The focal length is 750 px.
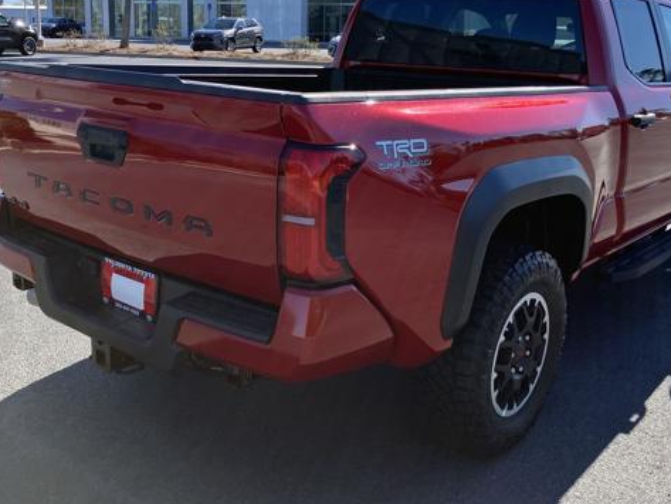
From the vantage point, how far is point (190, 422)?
3.30m

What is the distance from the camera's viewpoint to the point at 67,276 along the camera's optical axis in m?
2.92

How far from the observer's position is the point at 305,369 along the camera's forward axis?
221cm

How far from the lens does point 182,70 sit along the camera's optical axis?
4.18 meters

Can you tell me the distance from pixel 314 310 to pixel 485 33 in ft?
7.76

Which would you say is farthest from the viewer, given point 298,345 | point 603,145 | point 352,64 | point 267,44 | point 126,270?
point 267,44

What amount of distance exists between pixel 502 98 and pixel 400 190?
0.75 meters

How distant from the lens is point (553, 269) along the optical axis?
3084 millimetres

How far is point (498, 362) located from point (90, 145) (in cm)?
176

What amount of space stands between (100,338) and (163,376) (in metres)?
1.08

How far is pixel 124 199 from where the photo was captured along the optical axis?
8.35 feet

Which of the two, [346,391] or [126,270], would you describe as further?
[346,391]

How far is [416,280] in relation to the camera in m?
2.38

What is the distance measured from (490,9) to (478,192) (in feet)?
5.73

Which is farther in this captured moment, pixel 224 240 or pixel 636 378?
pixel 636 378

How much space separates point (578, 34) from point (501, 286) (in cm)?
154

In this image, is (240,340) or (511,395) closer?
(240,340)

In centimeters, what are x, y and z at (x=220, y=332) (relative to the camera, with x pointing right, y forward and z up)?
(-34, 227, -24)

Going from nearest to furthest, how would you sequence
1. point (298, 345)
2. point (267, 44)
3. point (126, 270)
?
1. point (298, 345)
2. point (126, 270)
3. point (267, 44)

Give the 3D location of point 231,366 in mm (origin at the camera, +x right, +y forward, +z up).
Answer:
(-325, 2375, -360)

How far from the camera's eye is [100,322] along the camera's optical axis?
2.68 metres

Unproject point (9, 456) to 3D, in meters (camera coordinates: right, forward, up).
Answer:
(-1.28, 3.02, -0.80)

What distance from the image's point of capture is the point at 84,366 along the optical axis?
3.81 m
